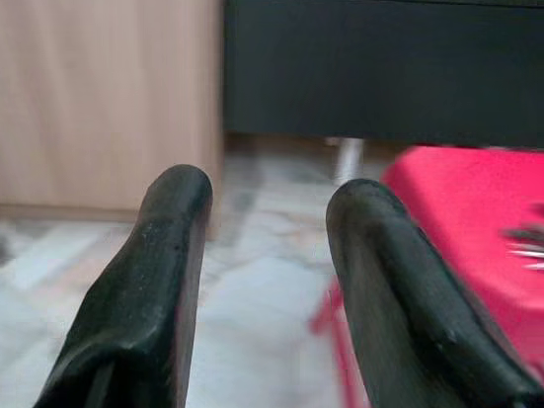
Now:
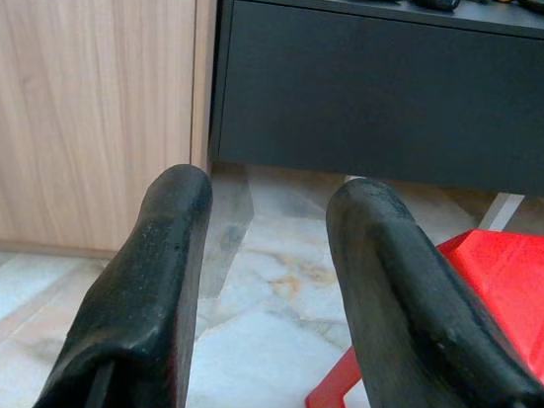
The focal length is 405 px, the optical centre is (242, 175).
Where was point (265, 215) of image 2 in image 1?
[272, 183]
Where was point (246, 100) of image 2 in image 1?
[250, 76]
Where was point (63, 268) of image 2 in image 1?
[102, 229]
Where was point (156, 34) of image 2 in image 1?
[173, 21]
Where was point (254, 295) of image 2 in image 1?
[266, 245]
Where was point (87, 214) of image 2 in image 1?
[122, 179]
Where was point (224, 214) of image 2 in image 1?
[237, 183]
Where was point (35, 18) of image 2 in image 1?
[79, 15]
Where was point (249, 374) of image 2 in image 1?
[264, 304]
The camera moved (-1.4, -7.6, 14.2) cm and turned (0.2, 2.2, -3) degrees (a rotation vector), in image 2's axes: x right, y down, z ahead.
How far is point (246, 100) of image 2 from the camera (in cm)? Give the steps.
Same point in image 1: (250, 76)
Lens distortion: small
Corrected for the turn = (250, 76) rotated by (-0.2, -2.2, 3) degrees = (240, 78)
Parallax in y = 78 - 100 = -22 px
Pixels from centre = 78 - 175 = -97 px
Depth = (focal length * move down - pixels from centre * move ahead) / parallax = (405 * (-7.6) - (-97) * 14.2) / (-22) = (-3078 - (-1377.4)) / (-22) = -1700.6 / (-22) = 77.3 cm
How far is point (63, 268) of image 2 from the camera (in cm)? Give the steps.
Same point in image 1: (102, 229)
Lens distortion: small
Corrected for the turn = (102, 229) rotated by (-0.2, -2.2, 3) degrees = (82, 223)
Parallax in y = 223 - 268 = -45 px
Pixels from centre = 223 - 175 = 48 px
Depth = (focal length * move down - pixels from centre * move ahead) / parallax = (405 * (-7.6) - 48 * 14.2) / (-45) = (-3078 - 681.6) / (-45) = -3759.6 / (-45) = 83.5 cm
